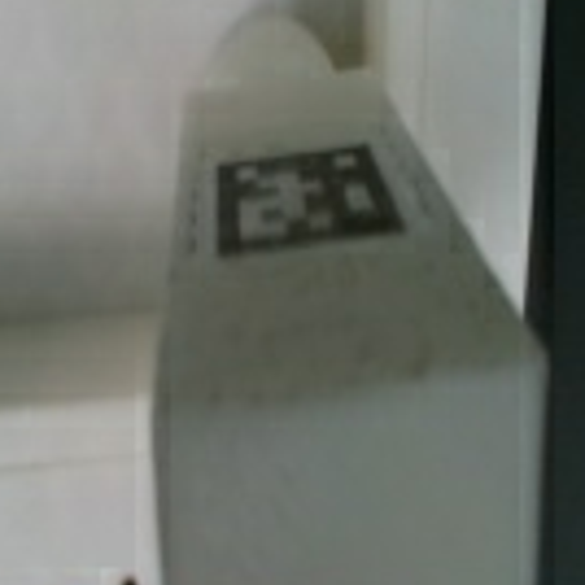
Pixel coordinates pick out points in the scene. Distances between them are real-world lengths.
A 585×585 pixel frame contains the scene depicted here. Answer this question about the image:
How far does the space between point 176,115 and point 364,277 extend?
8.3cm

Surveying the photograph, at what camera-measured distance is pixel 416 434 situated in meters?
0.053

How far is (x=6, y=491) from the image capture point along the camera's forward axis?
126mm

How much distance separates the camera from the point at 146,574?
5.19 inches

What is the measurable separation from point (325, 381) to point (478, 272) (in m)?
0.017

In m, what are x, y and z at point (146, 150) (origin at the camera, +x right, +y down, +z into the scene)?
(-0.030, -0.016, 0.141)

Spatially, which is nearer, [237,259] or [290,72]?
[237,259]

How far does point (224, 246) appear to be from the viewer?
73mm

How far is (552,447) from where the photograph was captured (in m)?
0.170

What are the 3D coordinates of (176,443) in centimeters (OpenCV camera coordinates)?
(-0.9, 0.7, 5.3)

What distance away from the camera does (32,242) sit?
14.3cm

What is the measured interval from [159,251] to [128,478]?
0.030 m

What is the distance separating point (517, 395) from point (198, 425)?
0.024 metres

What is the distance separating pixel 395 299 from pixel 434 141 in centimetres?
6.3

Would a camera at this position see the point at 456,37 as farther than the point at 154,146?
No

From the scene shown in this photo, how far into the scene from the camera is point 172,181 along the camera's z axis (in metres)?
0.143

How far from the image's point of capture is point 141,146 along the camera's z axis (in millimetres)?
141

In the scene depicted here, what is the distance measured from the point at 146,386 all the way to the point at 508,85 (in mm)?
72

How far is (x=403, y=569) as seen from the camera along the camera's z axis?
0.055 m

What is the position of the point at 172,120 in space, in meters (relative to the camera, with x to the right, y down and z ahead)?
(-0.025, -0.020, 0.141)

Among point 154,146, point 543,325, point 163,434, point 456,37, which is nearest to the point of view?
point 163,434

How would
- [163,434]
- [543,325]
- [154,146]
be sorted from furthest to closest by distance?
[543,325] → [154,146] → [163,434]

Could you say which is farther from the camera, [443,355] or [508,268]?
[508,268]
